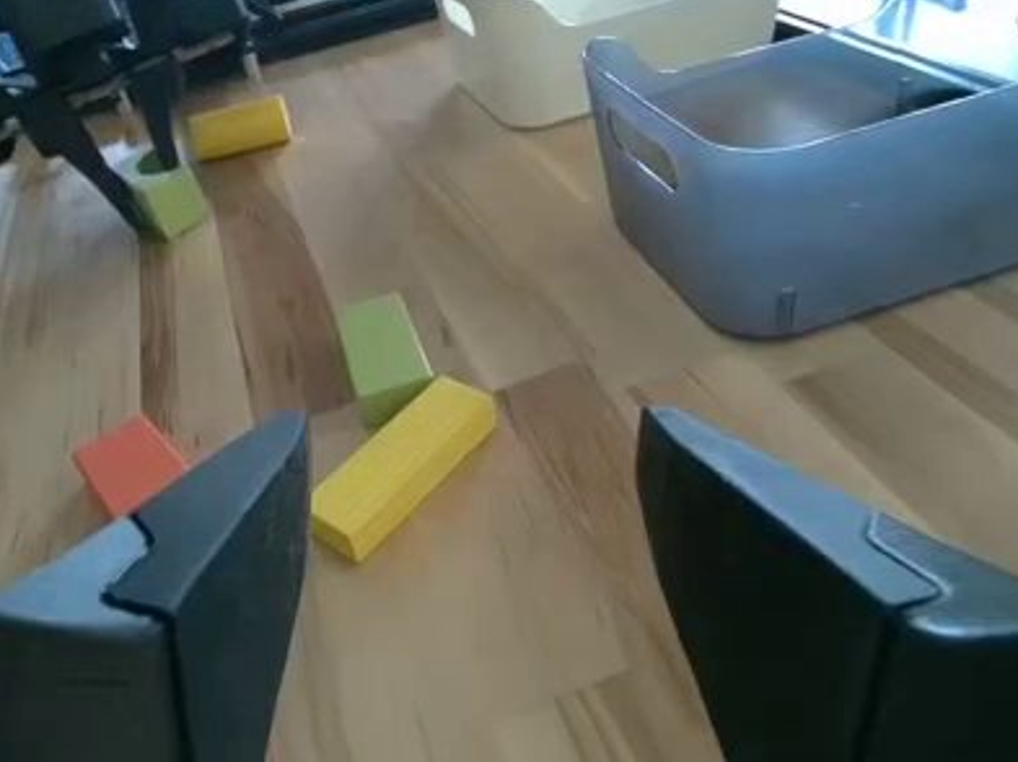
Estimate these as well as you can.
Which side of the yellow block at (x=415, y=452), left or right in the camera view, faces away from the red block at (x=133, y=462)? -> right
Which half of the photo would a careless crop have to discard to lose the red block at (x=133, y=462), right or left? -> left
